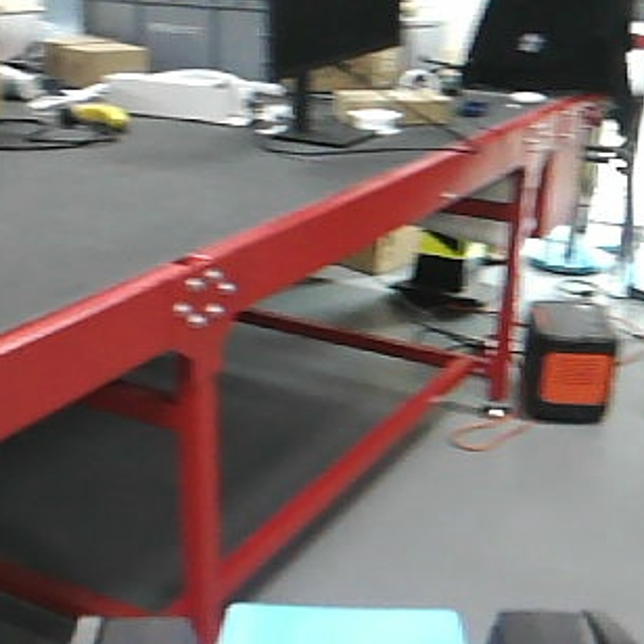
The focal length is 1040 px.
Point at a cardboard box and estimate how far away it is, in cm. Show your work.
Pixel: (80, 59)
Endpoints: (44, 61), (149, 61)
Size in pixels = 149 - 44 = 105 px
Actual size: about 25.3 cm
Depth = focal length * actual size / size in pixels = 1040 * 25.3 / 105 = 250.6 cm
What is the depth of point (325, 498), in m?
2.14
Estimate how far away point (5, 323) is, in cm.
112.8
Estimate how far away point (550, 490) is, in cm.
242.5
